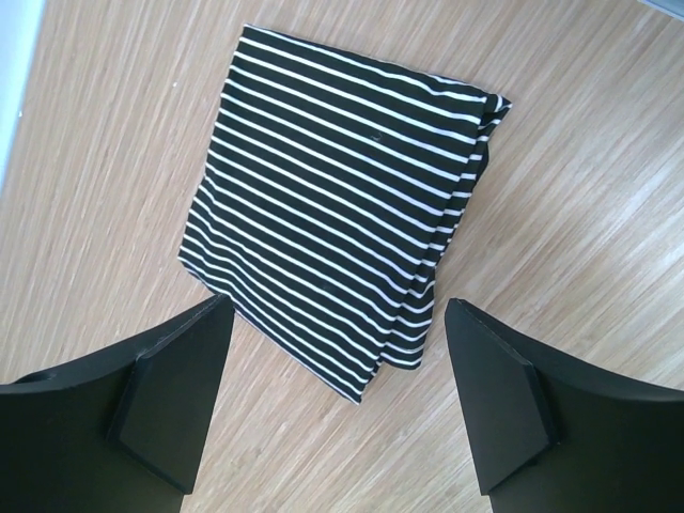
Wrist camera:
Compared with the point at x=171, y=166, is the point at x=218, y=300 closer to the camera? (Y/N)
Y

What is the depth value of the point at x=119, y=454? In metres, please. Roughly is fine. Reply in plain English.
Looks like 0.08 m.

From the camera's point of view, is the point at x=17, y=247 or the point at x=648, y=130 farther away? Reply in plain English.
The more distant is the point at x=17, y=247.

